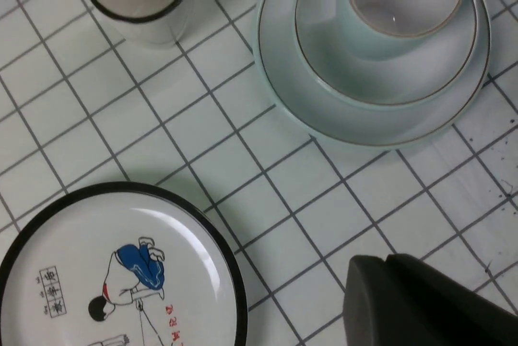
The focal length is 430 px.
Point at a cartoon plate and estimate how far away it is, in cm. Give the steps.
Position in the image: (120, 275)
Opposite edges: (1, 264), (236, 264)
Apparent size = 236 - 1 = 235 px
Real size ~ 17.5 cm
Depth = focal length * real size / apparent size = 430 * 17.5 / 235 = 32.0 cm
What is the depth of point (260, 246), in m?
0.337
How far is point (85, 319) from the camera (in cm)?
32.9
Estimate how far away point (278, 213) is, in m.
0.341
